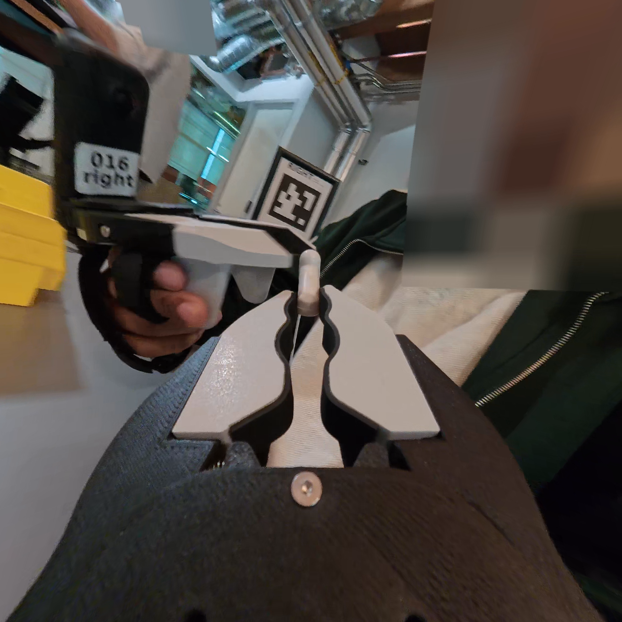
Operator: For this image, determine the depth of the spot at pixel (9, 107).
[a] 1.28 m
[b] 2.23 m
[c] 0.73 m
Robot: a
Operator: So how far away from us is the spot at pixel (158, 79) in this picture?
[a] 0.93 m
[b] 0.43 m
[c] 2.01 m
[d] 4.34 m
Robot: a
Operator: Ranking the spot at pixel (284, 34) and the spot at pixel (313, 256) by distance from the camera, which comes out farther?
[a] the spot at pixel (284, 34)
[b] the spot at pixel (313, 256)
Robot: a
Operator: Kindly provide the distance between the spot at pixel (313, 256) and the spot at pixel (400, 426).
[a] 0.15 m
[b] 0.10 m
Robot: b
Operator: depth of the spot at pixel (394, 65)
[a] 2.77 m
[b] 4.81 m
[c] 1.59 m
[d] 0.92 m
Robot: a
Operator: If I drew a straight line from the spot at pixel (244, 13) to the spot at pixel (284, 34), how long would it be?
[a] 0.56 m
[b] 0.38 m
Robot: b
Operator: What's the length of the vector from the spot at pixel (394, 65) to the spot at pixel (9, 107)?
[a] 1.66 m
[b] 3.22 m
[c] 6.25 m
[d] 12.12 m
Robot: b
